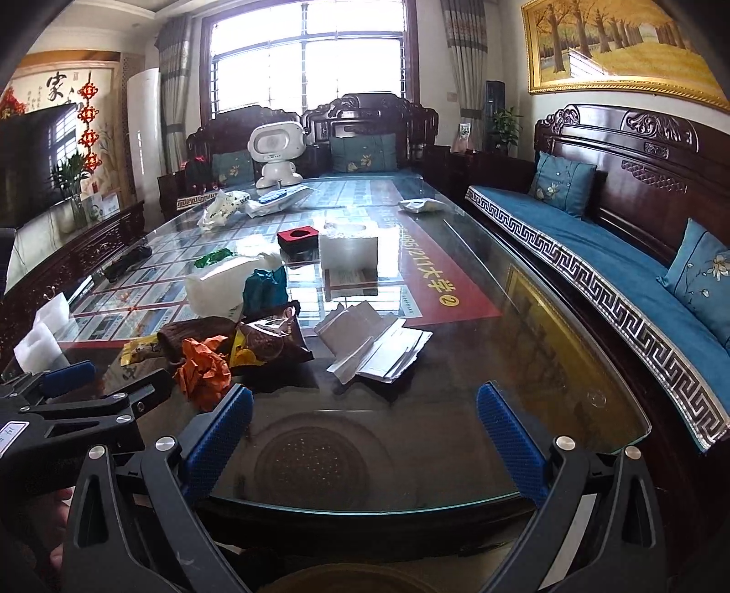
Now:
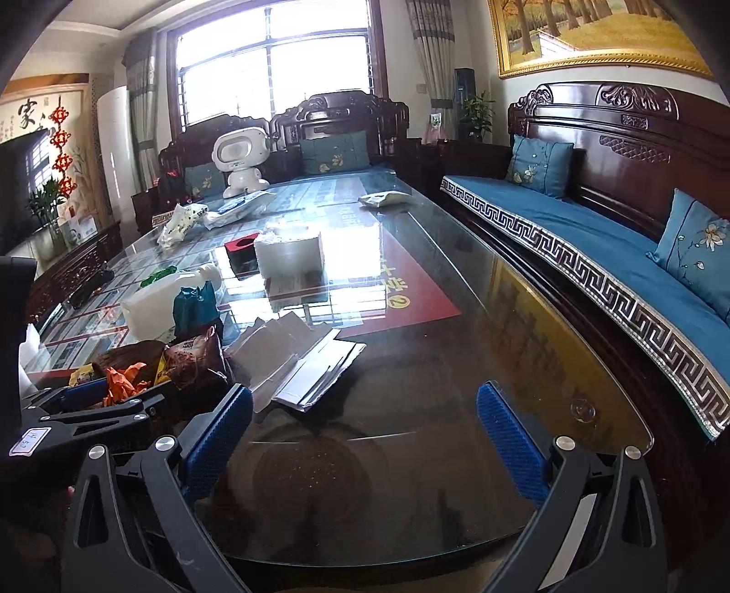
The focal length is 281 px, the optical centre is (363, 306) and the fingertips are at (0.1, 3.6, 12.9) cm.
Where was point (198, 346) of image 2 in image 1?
[278, 324]
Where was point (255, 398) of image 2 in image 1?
[342, 372]
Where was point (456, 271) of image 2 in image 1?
[493, 278]
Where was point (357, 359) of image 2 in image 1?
[422, 345]
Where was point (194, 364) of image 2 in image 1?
[280, 340]
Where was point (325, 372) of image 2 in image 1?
[404, 352]
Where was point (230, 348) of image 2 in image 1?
[317, 327]
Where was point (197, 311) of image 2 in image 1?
[271, 293]
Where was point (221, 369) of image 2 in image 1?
[304, 346]
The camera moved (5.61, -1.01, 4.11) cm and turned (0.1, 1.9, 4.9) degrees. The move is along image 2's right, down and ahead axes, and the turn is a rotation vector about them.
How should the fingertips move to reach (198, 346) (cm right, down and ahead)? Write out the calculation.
Same point in image 1: (278, 324)
Lens distortion: too large to triangulate
Depth by eye ≈ 20.7 cm
Right of the camera ≈ -14.0 cm
Down from the camera ≈ 3.4 cm
From the fingertips = (right, down, depth) − fingertips = (-14.0, 3.4, 20.7) − (0.1, 3.6, 12.9) = (-14.1, -0.2, 7.8) cm
Is that point where the fingertips would close? no
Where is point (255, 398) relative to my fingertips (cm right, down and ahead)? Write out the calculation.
Same point in image 1: (342, 372)
Lens distortion: too large to triangulate
Depth by eye ≈ 18.1 cm
Right of the camera ≈ -7.6 cm
Down from the camera ≈ 6.5 cm
From the fingertips = (right, down, depth) − fingertips = (-7.6, 6.5, 18.1) − (0.1, 3.6, 12.9) = (-7.7, 2.9, 5.2) cm
Is that point where the fingertips would close? no
